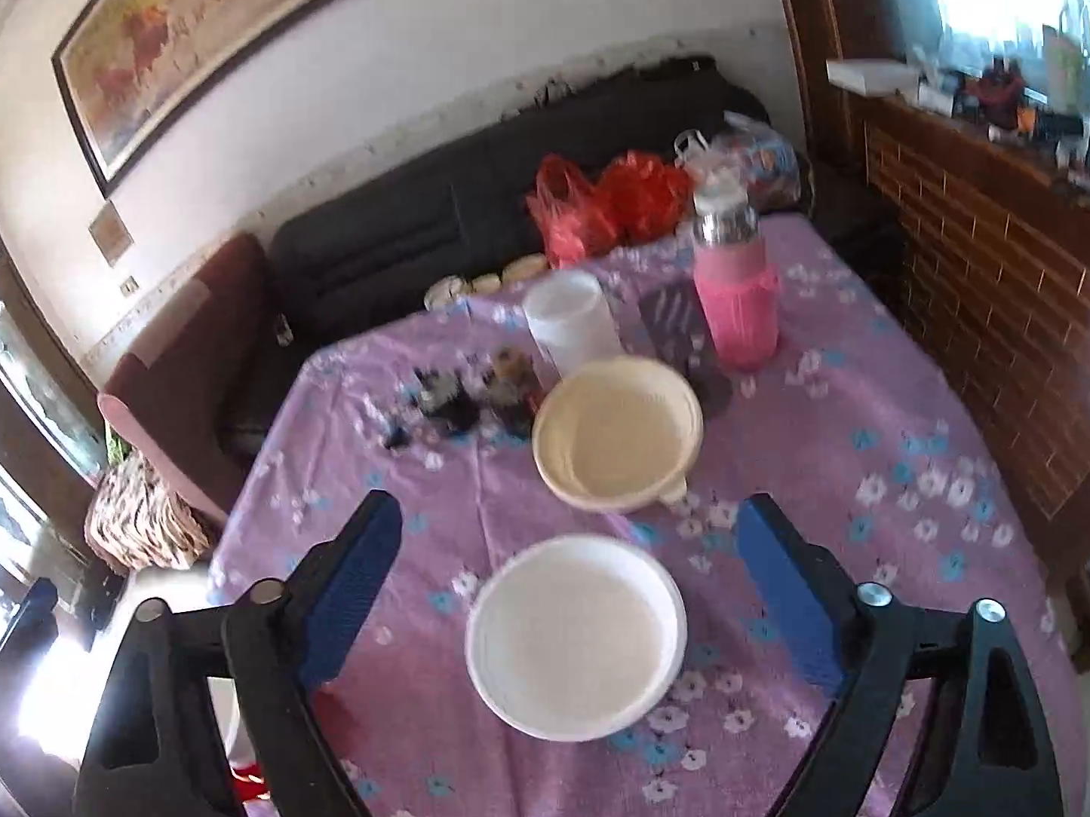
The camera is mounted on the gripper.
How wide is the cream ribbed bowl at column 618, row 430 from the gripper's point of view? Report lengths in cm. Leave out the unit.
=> 14.9
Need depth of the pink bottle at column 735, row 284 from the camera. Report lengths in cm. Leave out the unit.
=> 39.1
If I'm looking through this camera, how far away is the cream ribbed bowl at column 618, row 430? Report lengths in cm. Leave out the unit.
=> 43.7
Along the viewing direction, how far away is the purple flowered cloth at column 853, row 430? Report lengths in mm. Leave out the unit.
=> 355
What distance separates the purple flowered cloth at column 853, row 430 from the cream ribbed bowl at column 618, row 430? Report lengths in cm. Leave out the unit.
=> 22.2
